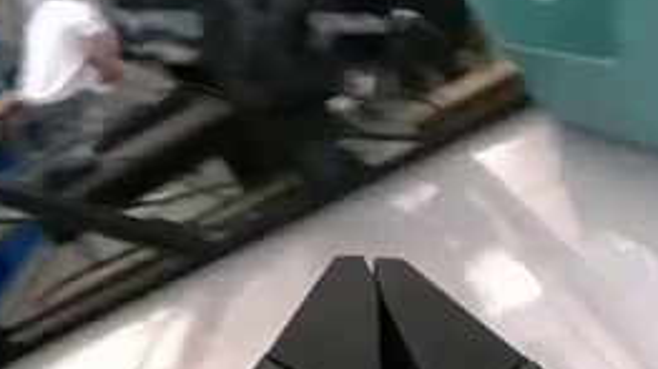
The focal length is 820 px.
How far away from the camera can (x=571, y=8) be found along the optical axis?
662mm

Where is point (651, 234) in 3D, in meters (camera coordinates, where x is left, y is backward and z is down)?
(-0.176, -0.454, 0.027)

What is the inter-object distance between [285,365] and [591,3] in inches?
25.59

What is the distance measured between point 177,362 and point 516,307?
0.264m

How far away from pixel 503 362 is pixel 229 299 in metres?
0.587

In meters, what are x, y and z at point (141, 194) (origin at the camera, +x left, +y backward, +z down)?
(0.257, -1.096, 0.014)

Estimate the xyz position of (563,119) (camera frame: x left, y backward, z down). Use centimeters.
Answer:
(-17.9, -63.0, -5.1)

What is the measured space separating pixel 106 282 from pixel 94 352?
118 millimetres

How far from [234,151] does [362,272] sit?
105.0 cm

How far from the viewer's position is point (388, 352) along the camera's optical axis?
84mm

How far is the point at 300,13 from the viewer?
1.788ft

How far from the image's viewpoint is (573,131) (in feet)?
2.058

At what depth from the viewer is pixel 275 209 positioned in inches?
28.98

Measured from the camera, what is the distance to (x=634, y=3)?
426 millimetres

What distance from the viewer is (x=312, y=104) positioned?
2.352 ft

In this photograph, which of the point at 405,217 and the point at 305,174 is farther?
the point at 305,174

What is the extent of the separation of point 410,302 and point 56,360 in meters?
0.686

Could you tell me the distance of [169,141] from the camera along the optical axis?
110.4 cm

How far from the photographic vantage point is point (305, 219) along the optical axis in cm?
73.2
